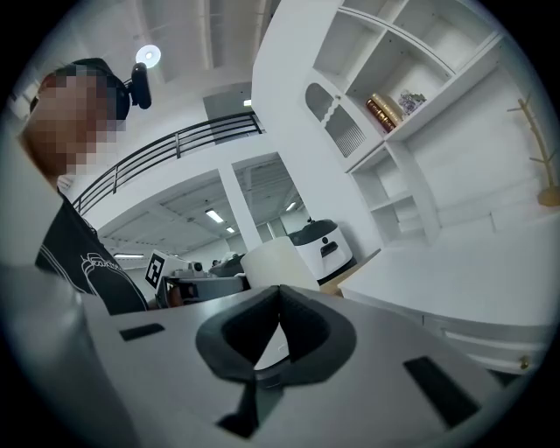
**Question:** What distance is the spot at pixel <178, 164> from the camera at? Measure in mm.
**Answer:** 1611

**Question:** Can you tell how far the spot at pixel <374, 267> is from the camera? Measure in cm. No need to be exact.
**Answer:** 53

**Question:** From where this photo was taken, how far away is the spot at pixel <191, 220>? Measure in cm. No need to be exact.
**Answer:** 315

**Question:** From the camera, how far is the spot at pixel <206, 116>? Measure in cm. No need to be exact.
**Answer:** 223

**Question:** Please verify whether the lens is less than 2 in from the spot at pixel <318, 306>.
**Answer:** No

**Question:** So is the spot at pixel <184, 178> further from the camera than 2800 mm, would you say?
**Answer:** No

